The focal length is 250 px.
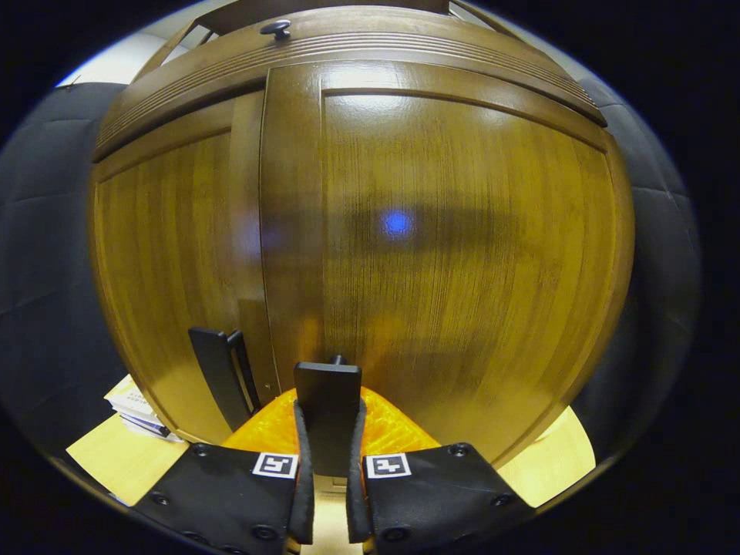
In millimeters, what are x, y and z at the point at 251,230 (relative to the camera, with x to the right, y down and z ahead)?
(-66, -31, 126)

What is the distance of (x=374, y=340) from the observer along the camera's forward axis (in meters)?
0.14

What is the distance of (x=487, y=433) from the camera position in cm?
17.0

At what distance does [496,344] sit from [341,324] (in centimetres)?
10.1

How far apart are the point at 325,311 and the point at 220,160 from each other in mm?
125

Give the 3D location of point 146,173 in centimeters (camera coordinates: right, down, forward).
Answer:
(-16.8, -9.7, 11.6)

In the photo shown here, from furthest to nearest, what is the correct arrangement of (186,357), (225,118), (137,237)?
(186,357) → (137,237) → (225,118)

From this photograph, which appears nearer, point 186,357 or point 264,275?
point 264,275

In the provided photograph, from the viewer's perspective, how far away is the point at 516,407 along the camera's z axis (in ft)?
0.52

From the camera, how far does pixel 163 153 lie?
0.368 ft

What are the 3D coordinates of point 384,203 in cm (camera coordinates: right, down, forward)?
(0.8, -4.2, 12.1)

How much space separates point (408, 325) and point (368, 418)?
6.3cm

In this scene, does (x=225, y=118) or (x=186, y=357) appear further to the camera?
(x=186, y=357)

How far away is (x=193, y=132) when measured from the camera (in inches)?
4.26

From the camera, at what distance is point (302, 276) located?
0.13 meters

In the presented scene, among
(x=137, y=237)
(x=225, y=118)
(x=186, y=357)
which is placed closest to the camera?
(x=225, y=118)

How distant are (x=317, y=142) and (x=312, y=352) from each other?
5.57 inches

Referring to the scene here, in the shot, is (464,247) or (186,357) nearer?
(464,247)

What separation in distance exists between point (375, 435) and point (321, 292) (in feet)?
0.29

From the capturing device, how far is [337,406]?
0.11 m

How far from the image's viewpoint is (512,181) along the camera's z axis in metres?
0.11

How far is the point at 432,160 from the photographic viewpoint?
0.371 ft

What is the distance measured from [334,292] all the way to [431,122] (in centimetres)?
12.2
